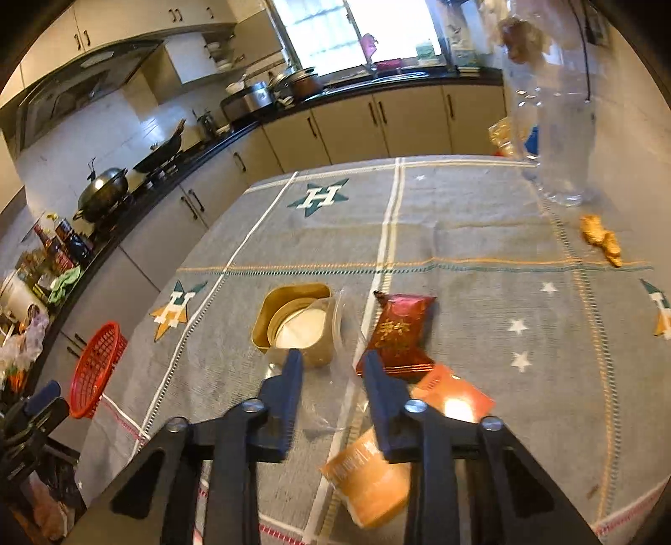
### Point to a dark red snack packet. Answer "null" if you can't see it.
(398, 330)

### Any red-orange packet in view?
Yes.

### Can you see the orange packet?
Yes.

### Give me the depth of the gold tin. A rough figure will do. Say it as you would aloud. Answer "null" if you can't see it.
Twenty-one centimetres.

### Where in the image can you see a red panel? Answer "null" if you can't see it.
null

